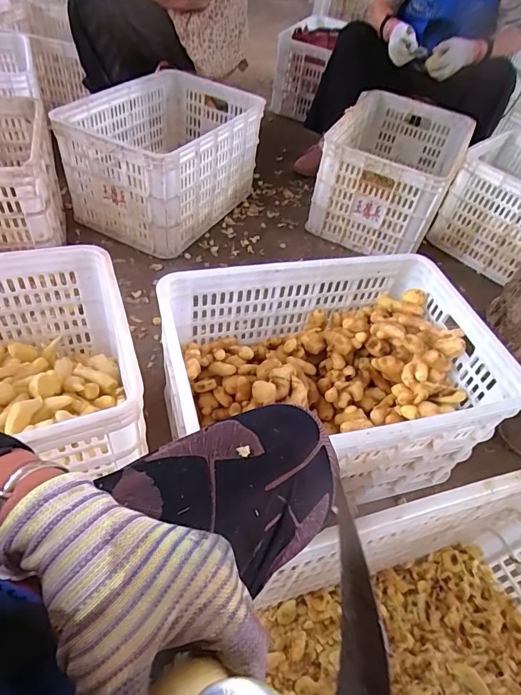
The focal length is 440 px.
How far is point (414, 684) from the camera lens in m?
0.56

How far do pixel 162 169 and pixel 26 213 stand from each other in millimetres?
304

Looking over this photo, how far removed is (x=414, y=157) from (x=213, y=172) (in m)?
0.78

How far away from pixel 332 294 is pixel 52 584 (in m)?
0.73

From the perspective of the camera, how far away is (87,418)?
20.59 inches

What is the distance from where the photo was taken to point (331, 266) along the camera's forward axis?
802 millimetres

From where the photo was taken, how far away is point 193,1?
4.082 feet

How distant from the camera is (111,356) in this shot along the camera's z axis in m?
0.90

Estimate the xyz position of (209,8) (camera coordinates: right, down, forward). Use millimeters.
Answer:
(-151, -995, 1284)

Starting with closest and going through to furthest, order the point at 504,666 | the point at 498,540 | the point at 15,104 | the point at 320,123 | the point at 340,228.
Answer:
1. the point at 504,666
2. the point at 498,540
3. the point at 15,104
4. the point at 340,228
5. the point at 320,123

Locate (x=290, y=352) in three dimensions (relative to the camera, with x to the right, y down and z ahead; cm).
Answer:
(5.7, 1.0, 82.4)

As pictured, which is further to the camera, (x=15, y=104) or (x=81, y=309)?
(x=15, y=104)

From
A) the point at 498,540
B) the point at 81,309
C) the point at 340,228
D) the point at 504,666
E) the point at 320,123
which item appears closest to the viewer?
the point at 504,666

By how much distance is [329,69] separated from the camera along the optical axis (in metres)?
1.53

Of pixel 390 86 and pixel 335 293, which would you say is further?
pixel 390 86

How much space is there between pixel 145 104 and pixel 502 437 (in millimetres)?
1326

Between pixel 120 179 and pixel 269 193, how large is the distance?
0.56 metres

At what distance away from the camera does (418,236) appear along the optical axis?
1212 mm

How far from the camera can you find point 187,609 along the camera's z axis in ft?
0.64

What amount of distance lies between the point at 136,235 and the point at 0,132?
0.43 meters

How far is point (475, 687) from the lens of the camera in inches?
22.49

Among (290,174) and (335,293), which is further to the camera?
(290,174)

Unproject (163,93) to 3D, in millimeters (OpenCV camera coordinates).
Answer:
(-298, -776, 1334)
